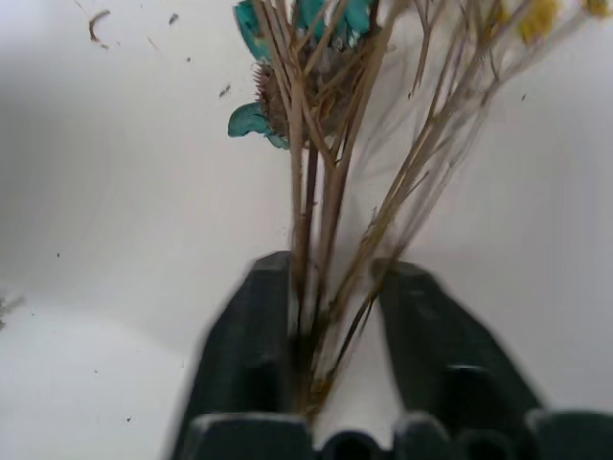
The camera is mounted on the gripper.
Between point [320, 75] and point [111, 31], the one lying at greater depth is point [111, 31].
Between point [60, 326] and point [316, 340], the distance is 8.7 centimetres.
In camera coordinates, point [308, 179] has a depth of 9.8 centimetres.
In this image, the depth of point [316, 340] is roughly 9.4 centimetres.
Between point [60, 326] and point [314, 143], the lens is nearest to point [314, 143].
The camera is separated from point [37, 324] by 12.1 centimetres.
